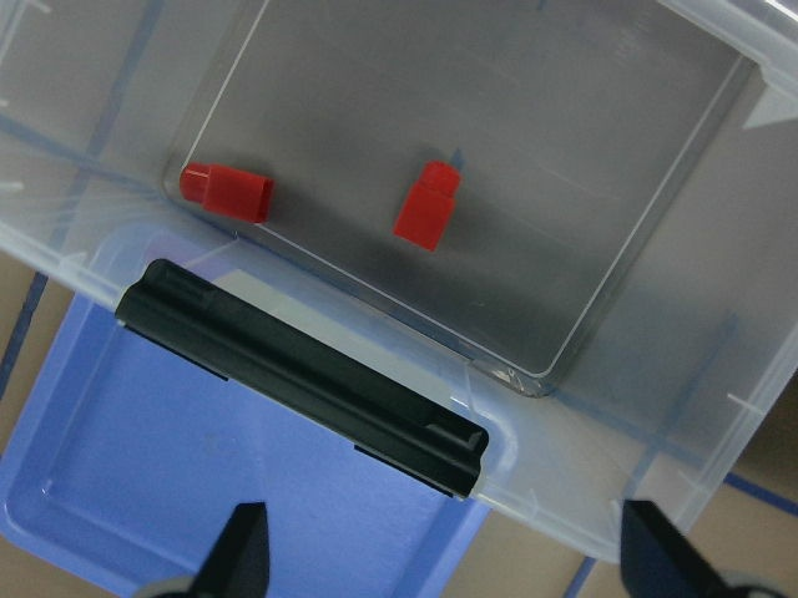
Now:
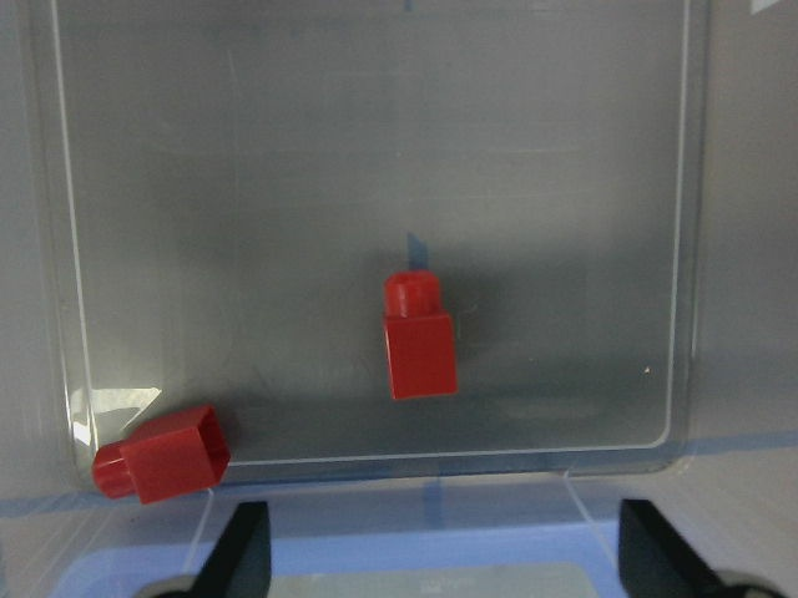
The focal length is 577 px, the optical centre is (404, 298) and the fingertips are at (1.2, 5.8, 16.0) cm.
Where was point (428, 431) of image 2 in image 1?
[397, 281]
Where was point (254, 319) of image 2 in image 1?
[331, 144]
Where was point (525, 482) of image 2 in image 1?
[439, 349]
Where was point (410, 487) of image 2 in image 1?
[365, 311]
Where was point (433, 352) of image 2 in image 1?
[433, 217]
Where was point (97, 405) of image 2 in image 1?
[200, 145]
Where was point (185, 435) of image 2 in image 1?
[254, 181]
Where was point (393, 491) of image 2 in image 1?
[353, 306]
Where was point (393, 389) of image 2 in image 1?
[396, 225]
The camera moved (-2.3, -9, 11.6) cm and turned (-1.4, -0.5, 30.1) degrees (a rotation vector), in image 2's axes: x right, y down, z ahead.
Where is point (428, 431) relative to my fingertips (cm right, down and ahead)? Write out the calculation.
Same point in image 1: (397, 281)
Lens distortion: small
Corrected for the turn = (397, 281) rotated by (1.4, 0.5, -30.1) degrees = (391, 272)
Shift in y = 272 - 431 = -159 px
Pixels from centre = 272 - 298 = -26 px
Depth = (focal length * move down - pixels from centre * move ahead) / shift = (577 * (-9) - (-26) * 11.6) / (-159) = (-5193 - (-301.6)) / (-159) = -4891.4 / (-159) = 30.8 cm
Right of the camera = (x - centre x) * depth / focal length = (428 - 404) * 30.8 / 577 = 1.3 cm
Down from the camera = (y - centre y) * depth / focal length = (431 - 298) * 30.8 / 577 = 7.1 cm
Offset = (right, down, depth) - fingertips = (1.3, 7.1, 30.8) - (1.2, 5.8, 16.0) = (0.1, 1.3, 14.8) cm
Between the fingers? no
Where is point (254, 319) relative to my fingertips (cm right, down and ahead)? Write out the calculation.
Same point in image 1: (331, 144)
Lens distortion: small
Corrected for the turn = (331, 144) rotated by (1.4, 0.5, -30.1) degrees = (264, 186)
Shift in y = 186 - 319 = -133 px
Pixels from centre = 186 - 298 = -112 px
Depth = (focal length * move down - pixels from centre * move ahead) / shift = (577 * (-9) - (-112) * 11.6) / (-133) = (-5193 - (-1299.2)) / (-133) = -3893.8 / (-133) = 29.3 cm
Right of the camera = (x - centre x) * depth / focal length = (254 - 404) * 29.3 / 577 = -7.6 cm
Down from the camera = (y - centre y) * depth / focal length = (319 - 298) * 29.3 / 577 = 1.1 cm
Offset = (right, down, depth) - fingertips = (-7.6, 1.1, 29.3) - (1.2, 5.8, 16.0) = (-8.8, -4.7, 13.3) cm
Between the fingers? no
